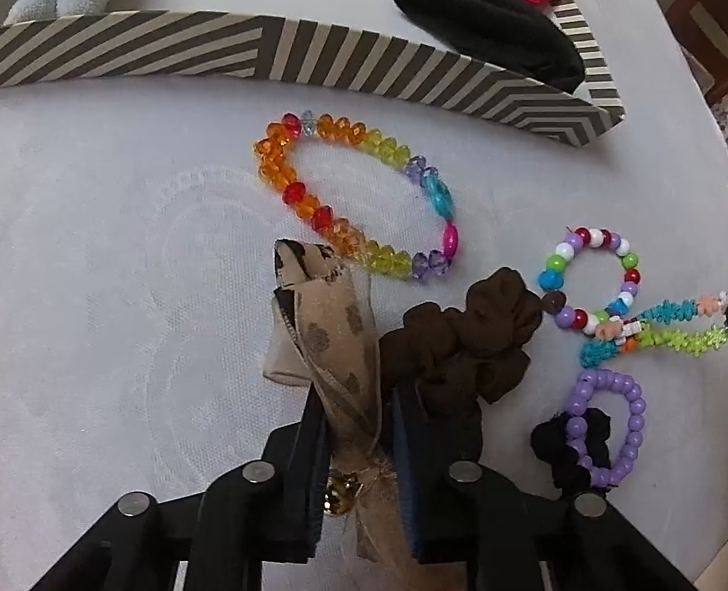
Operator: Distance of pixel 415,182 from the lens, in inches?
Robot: About 6.1 inches
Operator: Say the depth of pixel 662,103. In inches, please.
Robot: About 11.1 inches
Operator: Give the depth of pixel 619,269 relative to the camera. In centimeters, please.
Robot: About 19.6 centimeters
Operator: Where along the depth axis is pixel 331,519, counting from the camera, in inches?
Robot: About 4.8 inches
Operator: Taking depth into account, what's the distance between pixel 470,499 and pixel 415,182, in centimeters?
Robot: About 12.0 centimeters
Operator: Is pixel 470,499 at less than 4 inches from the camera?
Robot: Yes
